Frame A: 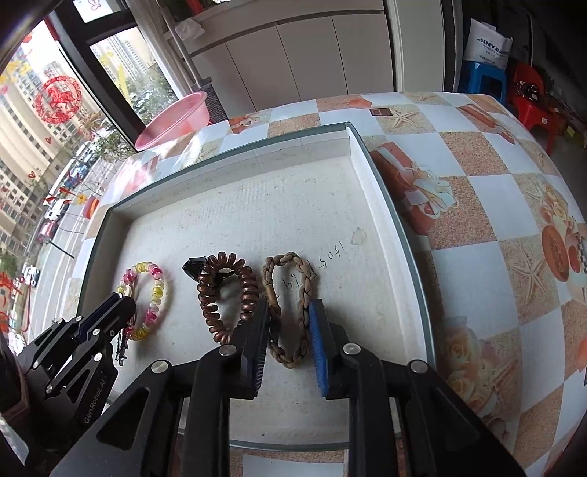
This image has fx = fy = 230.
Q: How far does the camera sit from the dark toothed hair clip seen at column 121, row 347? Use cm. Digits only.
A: 14.2
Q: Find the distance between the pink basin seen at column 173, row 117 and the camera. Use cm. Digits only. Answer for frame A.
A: 88.4
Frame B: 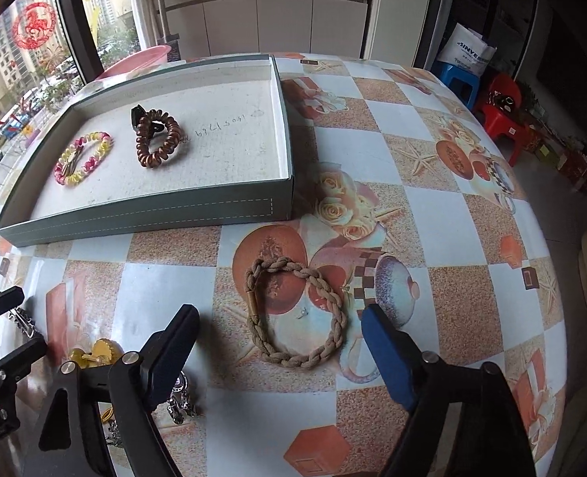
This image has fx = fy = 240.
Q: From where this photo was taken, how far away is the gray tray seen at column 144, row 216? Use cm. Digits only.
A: 12.3
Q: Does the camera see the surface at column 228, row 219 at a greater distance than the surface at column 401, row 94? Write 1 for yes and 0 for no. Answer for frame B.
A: 0
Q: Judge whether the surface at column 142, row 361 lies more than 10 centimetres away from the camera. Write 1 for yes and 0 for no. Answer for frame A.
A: 1
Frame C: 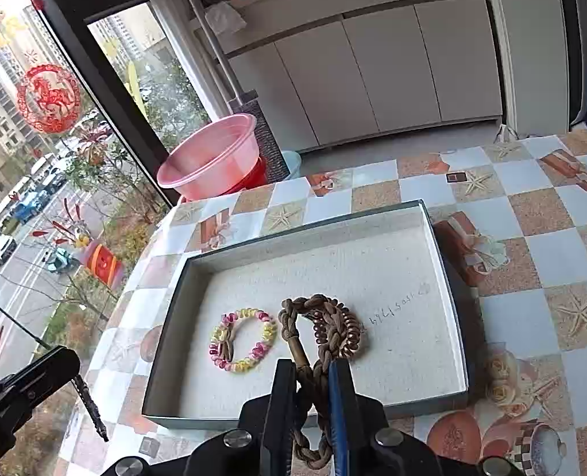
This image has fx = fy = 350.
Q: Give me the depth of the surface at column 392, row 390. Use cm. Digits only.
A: 25.2
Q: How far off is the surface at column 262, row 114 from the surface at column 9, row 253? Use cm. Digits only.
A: 110.6
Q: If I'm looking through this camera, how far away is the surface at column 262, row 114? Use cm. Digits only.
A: 145.0
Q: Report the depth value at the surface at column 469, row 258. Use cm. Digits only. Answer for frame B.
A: 13.9
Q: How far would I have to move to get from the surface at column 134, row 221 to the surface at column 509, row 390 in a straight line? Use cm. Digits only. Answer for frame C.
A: 122.9
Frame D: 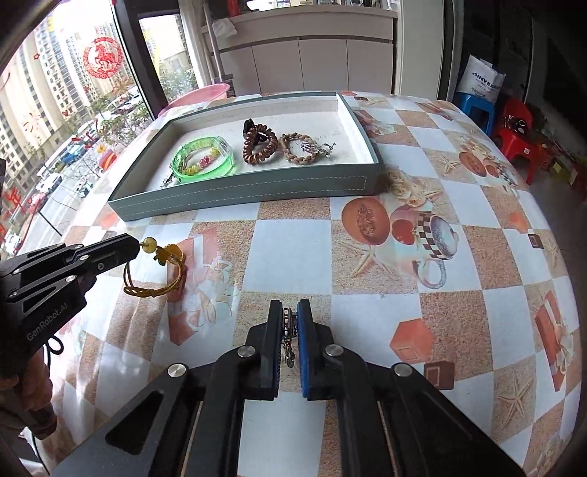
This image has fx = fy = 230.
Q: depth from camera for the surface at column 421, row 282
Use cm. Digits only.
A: 14.3
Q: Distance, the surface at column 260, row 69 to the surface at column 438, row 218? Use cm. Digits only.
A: 148.6
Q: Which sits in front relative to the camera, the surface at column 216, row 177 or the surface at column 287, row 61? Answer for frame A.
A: surface at column 216, row 177
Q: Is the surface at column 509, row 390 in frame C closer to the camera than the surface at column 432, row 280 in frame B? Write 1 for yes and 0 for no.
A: 0
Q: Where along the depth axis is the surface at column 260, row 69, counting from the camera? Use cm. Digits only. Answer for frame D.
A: 109.5
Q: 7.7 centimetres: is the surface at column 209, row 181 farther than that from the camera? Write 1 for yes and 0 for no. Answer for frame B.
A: 1
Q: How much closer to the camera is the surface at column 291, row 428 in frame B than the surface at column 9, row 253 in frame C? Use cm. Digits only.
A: 63.5
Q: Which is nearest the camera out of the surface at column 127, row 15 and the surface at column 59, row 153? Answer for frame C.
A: surface at column 59, row 153
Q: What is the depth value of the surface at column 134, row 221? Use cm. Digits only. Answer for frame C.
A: 118.3
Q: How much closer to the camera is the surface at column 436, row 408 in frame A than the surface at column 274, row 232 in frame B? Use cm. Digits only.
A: 9.5
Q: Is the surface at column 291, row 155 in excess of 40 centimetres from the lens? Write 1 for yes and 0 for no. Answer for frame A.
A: 0
